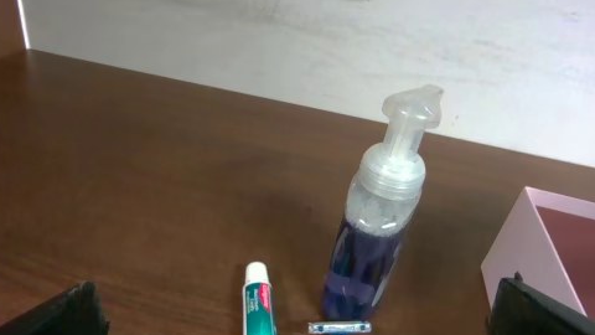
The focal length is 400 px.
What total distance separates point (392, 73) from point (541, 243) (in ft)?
1.179

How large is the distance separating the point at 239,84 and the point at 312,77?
11.8 cm

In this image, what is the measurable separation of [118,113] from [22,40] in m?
0.282

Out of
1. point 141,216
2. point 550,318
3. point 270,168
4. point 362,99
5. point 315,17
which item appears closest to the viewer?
point 550,318

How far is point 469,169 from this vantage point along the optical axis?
54.1cm

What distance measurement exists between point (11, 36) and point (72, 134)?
30.0cm

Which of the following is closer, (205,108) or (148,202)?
(148,202)

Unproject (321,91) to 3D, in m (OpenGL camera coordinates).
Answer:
(0.037, 0.118, -0.620)

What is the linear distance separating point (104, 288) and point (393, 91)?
46.4 cm

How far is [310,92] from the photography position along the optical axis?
2.048 feet

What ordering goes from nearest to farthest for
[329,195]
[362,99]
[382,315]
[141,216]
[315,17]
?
[382,315] < [141,216] < [329,195] < [315,17] < [362,99]

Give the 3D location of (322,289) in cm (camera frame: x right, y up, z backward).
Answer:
(2.1, -9.9, -32.9)

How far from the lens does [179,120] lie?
0.535m

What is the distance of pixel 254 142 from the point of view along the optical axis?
0.518 meters

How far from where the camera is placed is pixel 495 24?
530mm

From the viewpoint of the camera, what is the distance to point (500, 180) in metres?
0.527

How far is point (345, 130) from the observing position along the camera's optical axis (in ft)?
1.909

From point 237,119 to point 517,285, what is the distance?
0.503 meters

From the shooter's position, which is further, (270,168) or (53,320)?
(270,168)

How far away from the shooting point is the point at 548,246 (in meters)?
0.277

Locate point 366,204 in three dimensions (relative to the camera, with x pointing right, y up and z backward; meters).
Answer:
(0.042, -0.022, -0.247)

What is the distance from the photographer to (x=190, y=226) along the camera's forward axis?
36.9cm

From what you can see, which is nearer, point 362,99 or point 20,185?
point 20,185
